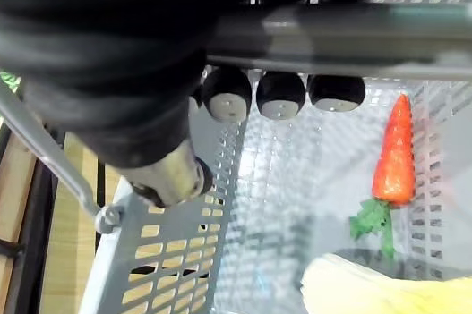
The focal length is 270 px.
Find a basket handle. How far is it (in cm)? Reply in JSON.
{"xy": [379, 35], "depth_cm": 7.2}
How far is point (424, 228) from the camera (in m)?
0.268
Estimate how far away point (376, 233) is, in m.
0.304
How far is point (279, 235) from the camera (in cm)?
33.2
